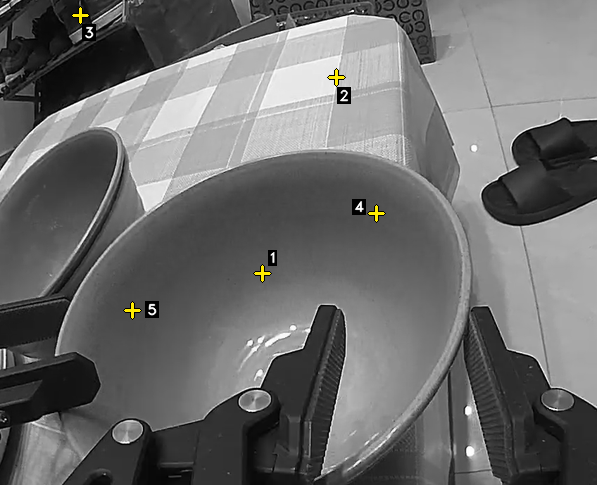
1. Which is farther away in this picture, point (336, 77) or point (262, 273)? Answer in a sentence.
The more distant is point (336, 77).
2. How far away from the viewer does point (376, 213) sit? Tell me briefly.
Maybe 0.187 m.
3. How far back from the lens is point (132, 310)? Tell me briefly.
About 0.199 m.
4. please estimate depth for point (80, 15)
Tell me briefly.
Roughly 0.978 m.
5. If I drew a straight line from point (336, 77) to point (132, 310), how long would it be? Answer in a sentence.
My estimate is 0.294 m.
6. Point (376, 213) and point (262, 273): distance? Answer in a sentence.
It comes to 0.072 m.
